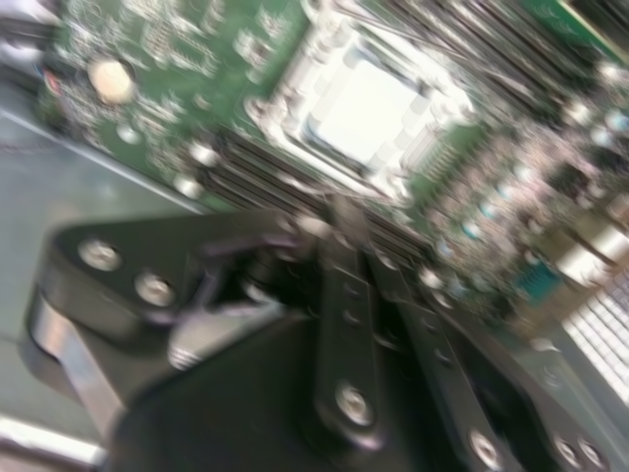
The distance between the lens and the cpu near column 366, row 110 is 0.195 m.
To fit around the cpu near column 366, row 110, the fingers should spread 0.044 m.
